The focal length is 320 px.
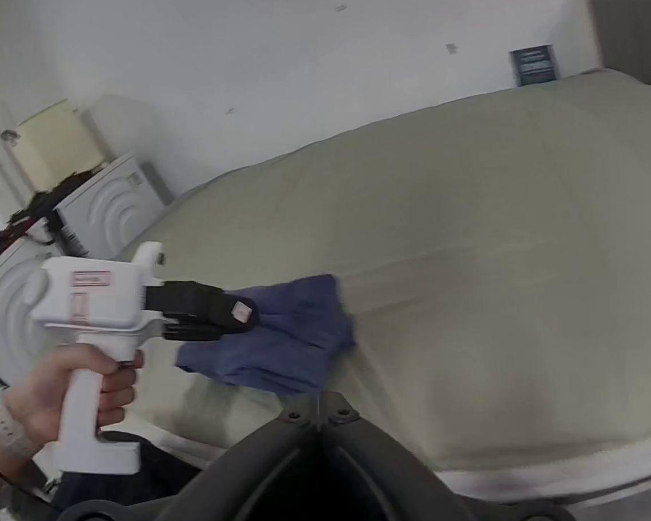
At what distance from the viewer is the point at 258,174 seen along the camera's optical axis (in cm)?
116.5

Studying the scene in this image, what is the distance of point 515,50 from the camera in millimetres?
917

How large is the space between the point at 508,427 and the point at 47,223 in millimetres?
1550

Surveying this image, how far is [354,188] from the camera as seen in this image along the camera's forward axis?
0.72 meters

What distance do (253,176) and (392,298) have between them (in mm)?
915

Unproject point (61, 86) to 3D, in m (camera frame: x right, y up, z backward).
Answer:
(-1.631, 1.082, -1.367)

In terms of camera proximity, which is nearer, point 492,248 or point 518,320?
point 518,320

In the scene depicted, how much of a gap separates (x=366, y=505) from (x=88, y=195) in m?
1.59

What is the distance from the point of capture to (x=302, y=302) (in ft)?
1.22

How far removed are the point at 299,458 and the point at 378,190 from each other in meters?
0.63

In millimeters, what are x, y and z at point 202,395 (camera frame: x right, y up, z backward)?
(-169, -186, -403)

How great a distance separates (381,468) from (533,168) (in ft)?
1.99

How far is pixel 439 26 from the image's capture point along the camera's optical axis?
37.25 inches

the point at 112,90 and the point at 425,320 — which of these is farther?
the point at 112,90

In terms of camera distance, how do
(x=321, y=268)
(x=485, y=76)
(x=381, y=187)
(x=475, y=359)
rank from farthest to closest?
(x=485, y=76), (x=381, y=187), (x=321, y=268), (x=475, y=359)

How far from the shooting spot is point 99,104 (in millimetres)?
1422

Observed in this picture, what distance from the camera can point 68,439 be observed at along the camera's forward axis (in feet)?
0.60

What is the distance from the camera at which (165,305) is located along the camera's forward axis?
266mm

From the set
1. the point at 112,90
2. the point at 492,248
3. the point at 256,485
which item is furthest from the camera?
the point at 112,90

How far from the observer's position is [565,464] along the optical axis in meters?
0.19

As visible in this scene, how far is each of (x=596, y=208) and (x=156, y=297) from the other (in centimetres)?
56.8

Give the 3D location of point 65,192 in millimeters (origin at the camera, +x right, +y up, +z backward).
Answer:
(-1162, 303, -1123)

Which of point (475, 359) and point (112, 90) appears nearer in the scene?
point (475, 359)
